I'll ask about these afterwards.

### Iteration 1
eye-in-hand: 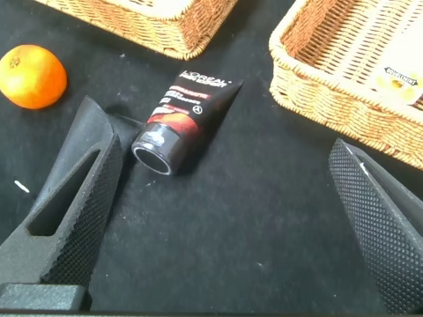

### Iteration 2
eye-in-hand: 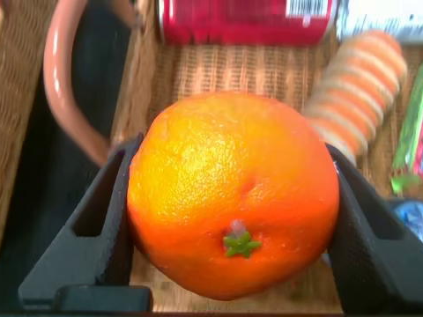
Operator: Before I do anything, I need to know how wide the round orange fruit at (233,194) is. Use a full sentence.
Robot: The physical width of the round orange fruit at (233,194) comes out to 2.7 inches.
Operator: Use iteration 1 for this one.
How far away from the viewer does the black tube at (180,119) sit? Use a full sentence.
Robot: From where the picture was taken, the black tube at (180,119) is about 10.6 inches away.
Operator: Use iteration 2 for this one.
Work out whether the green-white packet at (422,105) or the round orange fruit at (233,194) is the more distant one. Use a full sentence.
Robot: Of the green-white packet at (422,105) and the round orange fruit at (233,194), the more distant from the viewpoint is the green-white packet.
